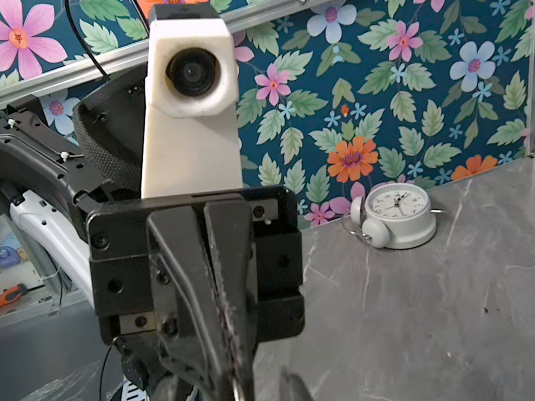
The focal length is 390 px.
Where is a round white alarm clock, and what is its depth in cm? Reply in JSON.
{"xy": [393, 216], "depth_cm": 64.2}
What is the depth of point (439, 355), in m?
0.478
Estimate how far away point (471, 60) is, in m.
0.736
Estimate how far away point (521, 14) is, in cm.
71.2
